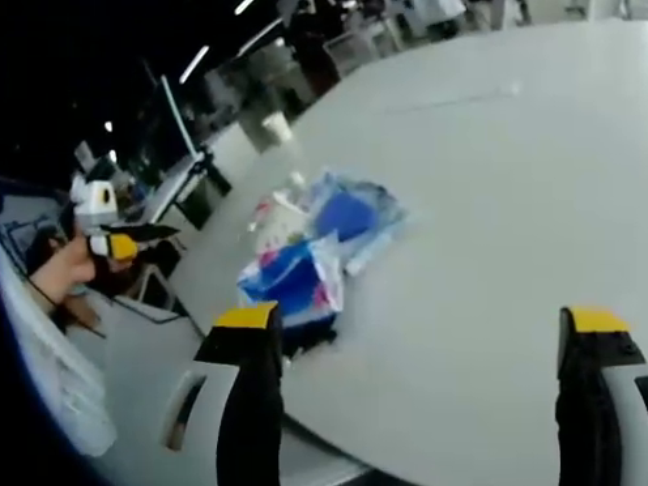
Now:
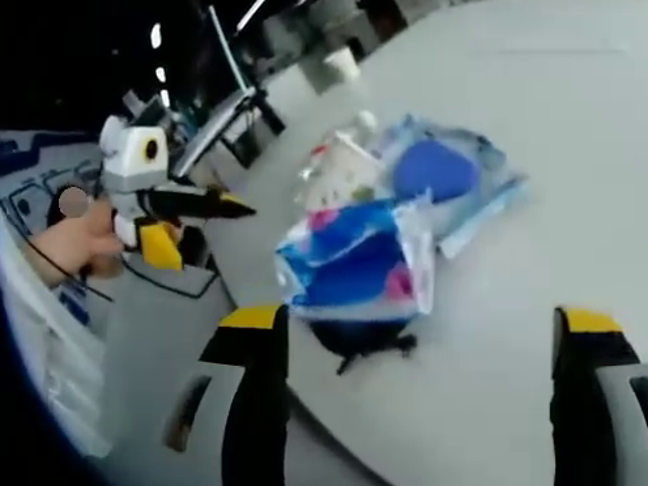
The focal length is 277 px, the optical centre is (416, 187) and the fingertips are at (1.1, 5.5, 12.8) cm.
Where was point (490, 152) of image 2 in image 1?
[386, 197]
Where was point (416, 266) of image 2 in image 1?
[328, 281]
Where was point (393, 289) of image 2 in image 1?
[317, 299]
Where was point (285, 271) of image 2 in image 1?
[243, 297]
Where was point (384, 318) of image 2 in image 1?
[313, 319]
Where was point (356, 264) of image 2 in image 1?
[290, 285]
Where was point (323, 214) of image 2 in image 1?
[268, 255]
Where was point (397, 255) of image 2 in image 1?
[315, 275]
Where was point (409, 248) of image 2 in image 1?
[322, 269]
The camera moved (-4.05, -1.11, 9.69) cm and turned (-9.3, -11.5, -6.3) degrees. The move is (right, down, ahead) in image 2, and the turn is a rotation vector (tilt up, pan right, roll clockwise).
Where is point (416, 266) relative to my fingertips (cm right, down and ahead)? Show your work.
In image 1: (328, 281)
Lens distortion: too large to triangulate
Estimated depth ≈ 17.3 cm
Right of the camera = (x - centre x) · depth / focal length = (416 - 416) · 17.3 / 277 = 0.0 cm
Down from the camera = (y - centre y) · depth / focal length = (266 - 187) · 17.3 / 277 = 4.9 cm
Offset = (right, down, depth) - fingertips = (0.0, 4.9, 17.3) - (1.1, 5.5, 12.8) = (-1.1, -0.6, 4.5) cm
Between the fingers? no
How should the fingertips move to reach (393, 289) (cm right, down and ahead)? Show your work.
In image 1: (317, 299)
Lens distortion: too large to triangulate
Estimated depth ≈ 18.6 cm
Right of the camera ≈ -1.6 cm
Down from the camera ≈ 7.2 cm
Offset = (right, down, depth) - fingertips = (-1.6, 7.2, 18.6) - (1.1, 5.5, 12.8) = (-2.7, 1.7, 5.8) cm
Between the fingers? no
